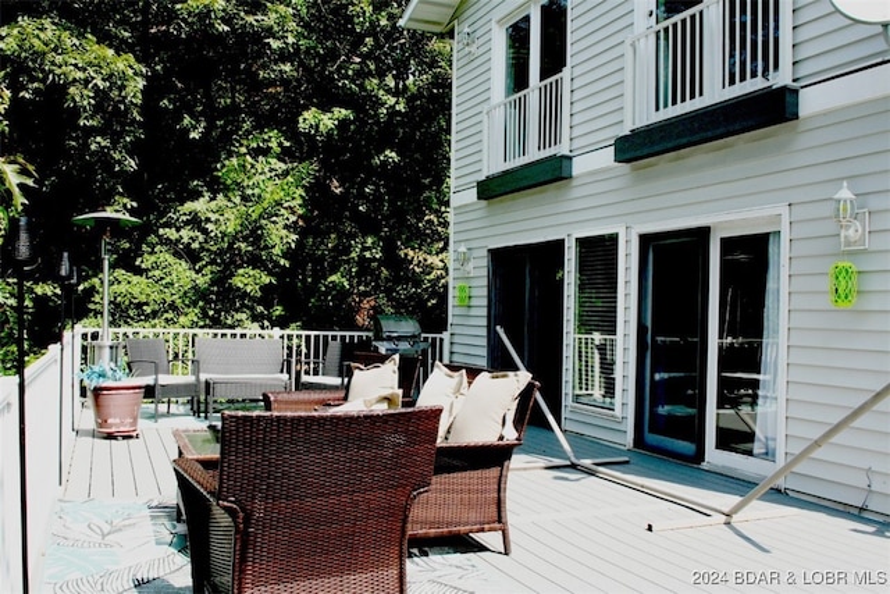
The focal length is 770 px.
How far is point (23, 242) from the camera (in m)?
2.623
